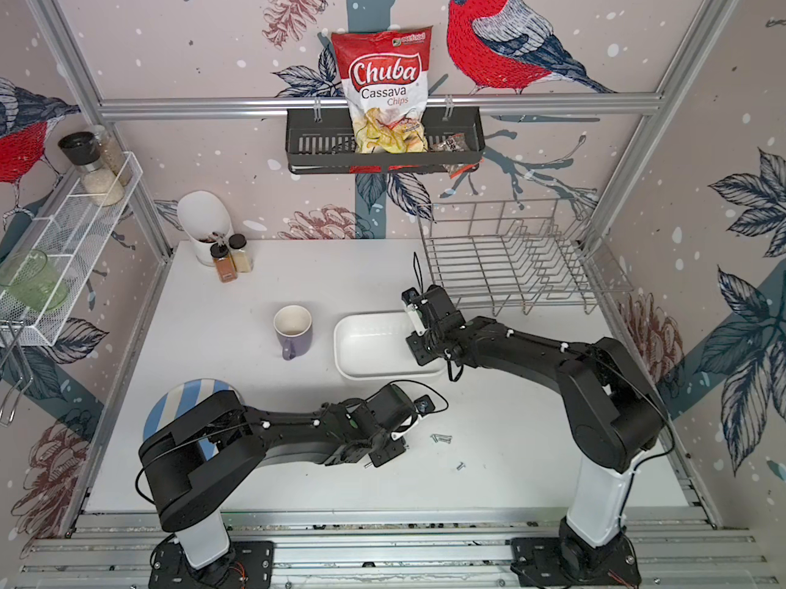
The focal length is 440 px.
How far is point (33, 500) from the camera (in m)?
0.78
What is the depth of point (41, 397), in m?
0.81
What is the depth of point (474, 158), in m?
0.91
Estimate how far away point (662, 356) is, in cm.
98.8
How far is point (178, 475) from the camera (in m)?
0.46
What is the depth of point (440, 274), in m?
1.14
